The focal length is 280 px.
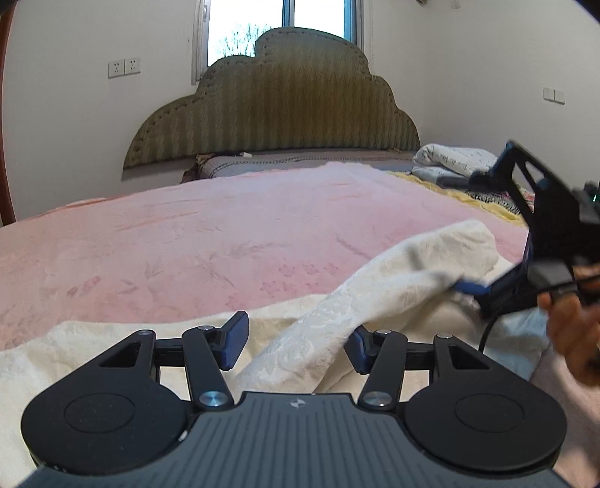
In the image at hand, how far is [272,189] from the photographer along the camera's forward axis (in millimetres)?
599

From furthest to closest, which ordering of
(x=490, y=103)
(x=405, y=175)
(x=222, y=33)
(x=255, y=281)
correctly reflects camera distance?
(x=490, y=103) → (x=222, y=33) → (x=405, y=175) → (x=255, y=281)

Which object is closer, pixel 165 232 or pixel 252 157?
pixel 165 232

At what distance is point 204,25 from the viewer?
103.9cm

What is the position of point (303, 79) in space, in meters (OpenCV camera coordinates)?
(0.037, -0.975, 1.377)

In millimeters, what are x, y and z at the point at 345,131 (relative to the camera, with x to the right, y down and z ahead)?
(307, -763, 1657)

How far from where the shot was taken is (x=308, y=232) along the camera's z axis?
402mm

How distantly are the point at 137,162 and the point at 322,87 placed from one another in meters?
1.11

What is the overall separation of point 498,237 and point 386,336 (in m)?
0.48

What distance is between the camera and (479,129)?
1566 millimetres

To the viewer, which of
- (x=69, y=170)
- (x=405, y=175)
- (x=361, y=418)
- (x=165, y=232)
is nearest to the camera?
(x=361, y=418)

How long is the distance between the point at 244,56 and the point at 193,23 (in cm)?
35.1

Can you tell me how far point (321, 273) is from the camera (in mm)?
310

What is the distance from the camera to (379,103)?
5.545 feet

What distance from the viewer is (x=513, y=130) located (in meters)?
1.33

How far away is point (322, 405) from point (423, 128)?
2409mm

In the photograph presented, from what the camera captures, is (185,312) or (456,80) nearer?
(185,312)

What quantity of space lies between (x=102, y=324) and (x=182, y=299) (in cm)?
8.8

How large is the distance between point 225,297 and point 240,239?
0.426 ft

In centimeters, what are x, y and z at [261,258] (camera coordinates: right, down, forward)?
(-4.3, 0.8, 33.3)

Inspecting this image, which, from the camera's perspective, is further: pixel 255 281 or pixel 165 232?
pixel 165 232

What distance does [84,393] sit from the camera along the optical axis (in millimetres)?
52

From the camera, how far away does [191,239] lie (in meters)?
0.37
